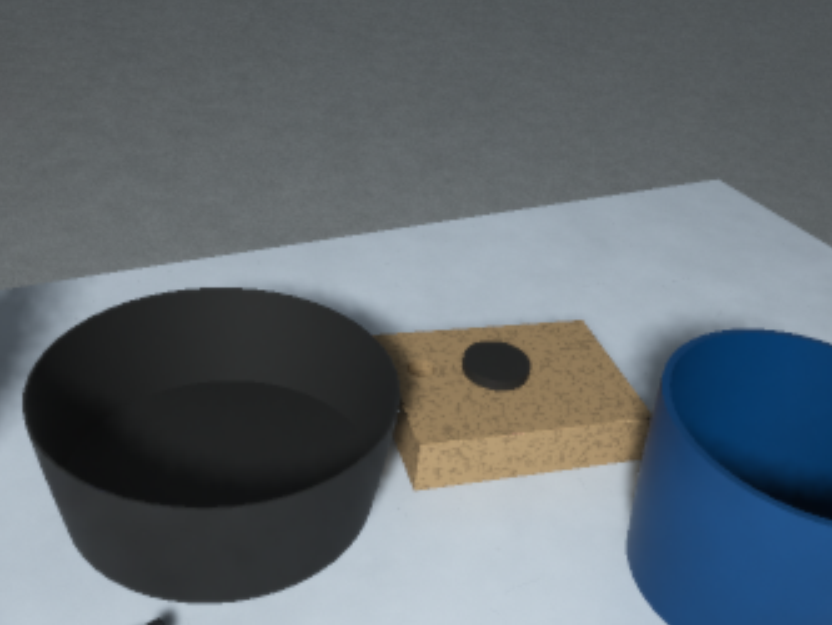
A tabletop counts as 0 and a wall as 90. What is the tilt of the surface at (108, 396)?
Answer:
82°
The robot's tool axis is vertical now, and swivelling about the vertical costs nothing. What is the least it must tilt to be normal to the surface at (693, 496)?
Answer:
87°
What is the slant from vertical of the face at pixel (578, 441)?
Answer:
1°
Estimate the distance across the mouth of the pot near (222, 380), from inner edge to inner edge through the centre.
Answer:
145 mm
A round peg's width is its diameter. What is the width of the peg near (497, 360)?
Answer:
35 mm
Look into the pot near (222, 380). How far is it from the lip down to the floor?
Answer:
51 mm
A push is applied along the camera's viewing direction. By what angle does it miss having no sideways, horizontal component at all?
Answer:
57°
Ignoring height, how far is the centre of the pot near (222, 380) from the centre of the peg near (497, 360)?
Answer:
140 mm
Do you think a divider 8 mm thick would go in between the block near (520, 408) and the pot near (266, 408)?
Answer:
yep
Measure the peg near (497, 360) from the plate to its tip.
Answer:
6 mm
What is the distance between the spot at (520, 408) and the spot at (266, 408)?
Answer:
125 mm
